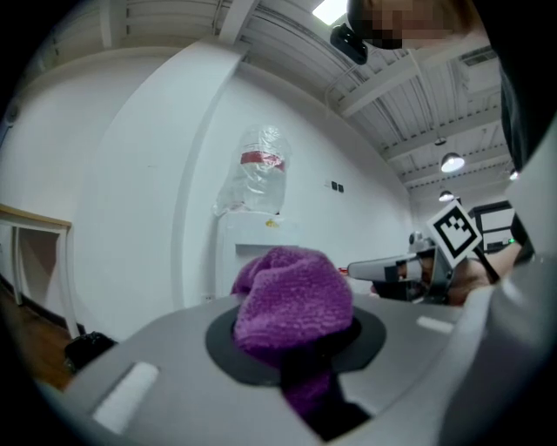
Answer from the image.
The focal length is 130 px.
I want to know how far the dispenser seen at (252, 253) is from the spot at (273, 113). Give it in millimeters.
1315
Estimate the camera's range to the dispenser seen at (252, 253). Give it in millimeters.
417
Estimate depth: the spot at (390, 277). Give it in millimeters.
135
What's the camera's distance to the spot at (273, 113) (millimeters)?
1069
Where along the depth axis is the spot at (224, 278), counting from the camera (millimeters)?
339
